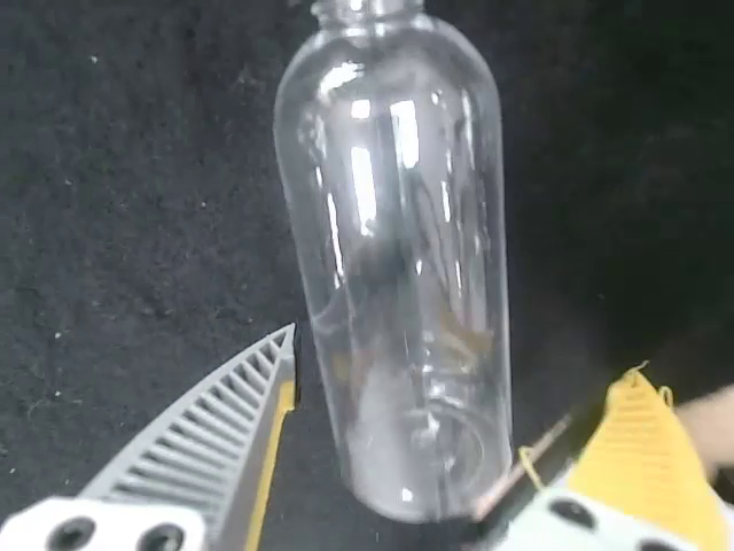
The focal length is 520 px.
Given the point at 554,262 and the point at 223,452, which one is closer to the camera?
the point at 223,452

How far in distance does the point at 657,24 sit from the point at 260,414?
112 mm

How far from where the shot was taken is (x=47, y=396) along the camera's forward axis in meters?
0.16

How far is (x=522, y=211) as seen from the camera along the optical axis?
12.3 cm

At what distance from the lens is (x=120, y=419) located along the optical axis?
6.41 inches

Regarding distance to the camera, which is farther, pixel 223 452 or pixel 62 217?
pixel 62 217

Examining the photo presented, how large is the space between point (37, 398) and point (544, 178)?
0.16 metres

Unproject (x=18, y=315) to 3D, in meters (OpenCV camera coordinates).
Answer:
(-0.098, 0.014, 0.154)

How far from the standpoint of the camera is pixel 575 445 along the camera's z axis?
0.14 m

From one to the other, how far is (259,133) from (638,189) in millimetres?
88

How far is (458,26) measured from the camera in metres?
0.11

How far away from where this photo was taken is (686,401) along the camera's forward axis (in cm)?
13.5

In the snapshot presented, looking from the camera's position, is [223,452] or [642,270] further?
[642,270]

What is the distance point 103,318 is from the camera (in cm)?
15.0

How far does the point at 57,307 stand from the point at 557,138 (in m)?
0.14

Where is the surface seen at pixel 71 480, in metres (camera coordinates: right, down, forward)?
(-0.094, 0.071, 0.175)

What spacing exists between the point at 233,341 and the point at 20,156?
0.07m

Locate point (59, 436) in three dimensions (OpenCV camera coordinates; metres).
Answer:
(-0.095, 0.054, 0.169)

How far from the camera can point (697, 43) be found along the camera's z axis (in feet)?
0.35

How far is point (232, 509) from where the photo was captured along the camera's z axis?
0.08 meters
